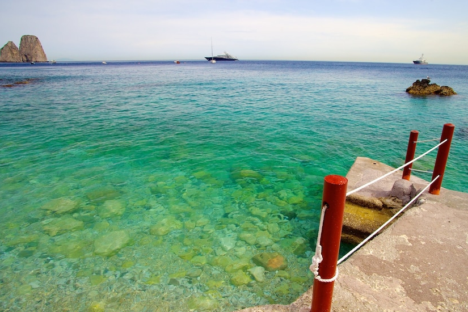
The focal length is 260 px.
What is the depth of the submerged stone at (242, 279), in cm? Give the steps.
Edge pixels: (231, 283), (248, 274)
True size ≈ 34.3 cm
Apparent size = √((248 - 231)² + (283 - 274)²) = 19 px
Depth = focal length · true size / apparent size = 260 · 34.3 / 19 = 469.4 cm
